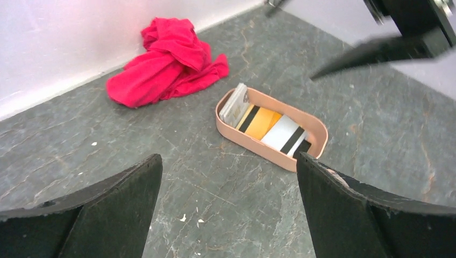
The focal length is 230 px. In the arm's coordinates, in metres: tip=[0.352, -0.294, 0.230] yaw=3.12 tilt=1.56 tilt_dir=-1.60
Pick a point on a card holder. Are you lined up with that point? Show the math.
Card holder: at (311, 123)
Where the gripper would land if lowered vertically: (224, 241)
Error right in the image ≈ 0.151 m
Error up in the image ≈ 0.185 m
Image right, in the arm's axes = (cos(yaw), sin(yaw)) = (cos(3.12), sin(3.12)) = (-1.000, 0.022)
Image up, in the arm's axes = (-sin(yaw), cos(yaw)) = (-0.022, -1.000)
Move = error right × image right + error up × image up = 0.151 × (-1.000, 0.022) + 0.185 × (-0.022, -1.000) = (-0.155, -0.182) m
Goal = tip + move = (0.352, -0.294) + (-0.155, -0.182) = (0.197, -0.476) m
Length of the move = √((-0.155)² + (-0.182)²) = 0.239 m
Lined up (within 0.02 m)? 0.239 ≥ 0.02, so no
